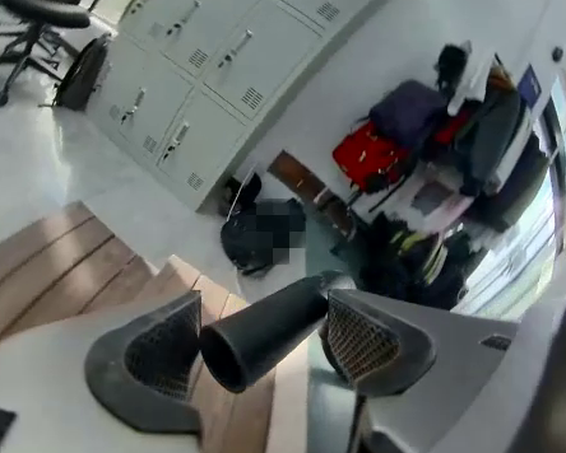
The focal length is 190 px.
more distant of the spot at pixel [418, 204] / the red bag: The spot at pixel [418, 204]
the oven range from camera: Not in view
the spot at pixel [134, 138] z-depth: 69.3 centimetres
